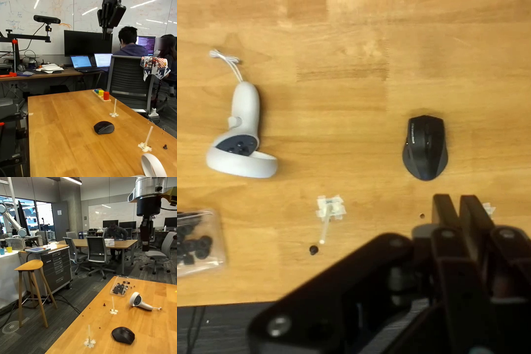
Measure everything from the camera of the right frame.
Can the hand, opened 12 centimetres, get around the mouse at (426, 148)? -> Yes.
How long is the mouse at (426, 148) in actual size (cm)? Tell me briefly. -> 10.2 centimetres or so.
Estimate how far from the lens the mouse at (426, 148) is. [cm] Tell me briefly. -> Close to 55.0 centimetres.
